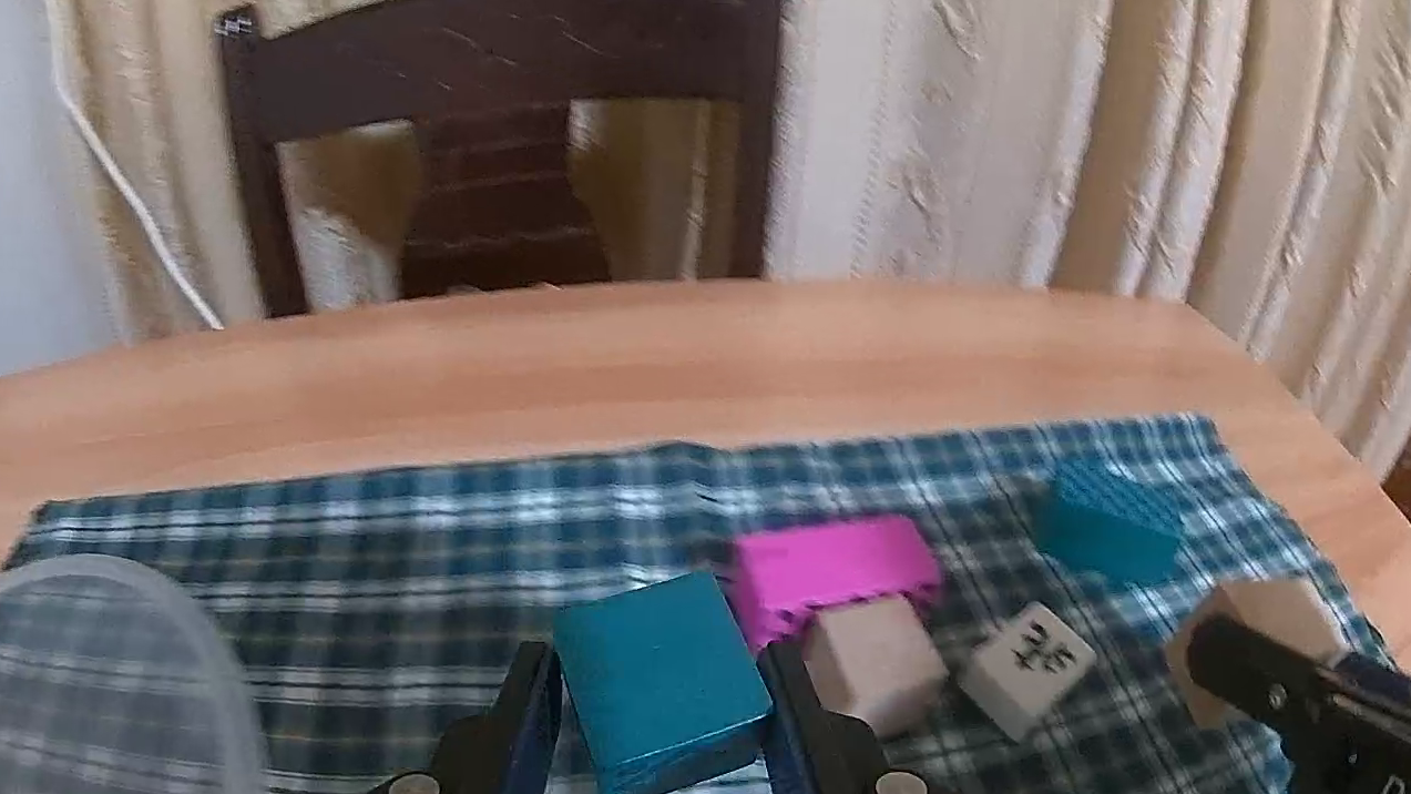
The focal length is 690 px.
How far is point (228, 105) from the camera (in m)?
0.351
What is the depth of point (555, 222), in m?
0.444
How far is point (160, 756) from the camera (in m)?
0.162
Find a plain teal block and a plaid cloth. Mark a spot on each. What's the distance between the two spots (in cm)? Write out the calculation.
Plain teal block: at (666, 691), depth ≈ 10.4 cm
Plaid cloth: at (395, 580), depth ≈ 22.5 cm
Difference across the image ≈ 9.4 cm
Depth difference = 22.5 - 10.4 = 12.1 cm
Total distance = sqrt(difference across the image^2 + depth difference^2) = sqrt(9.4^2 + 12.1^2) = 15.3 cm
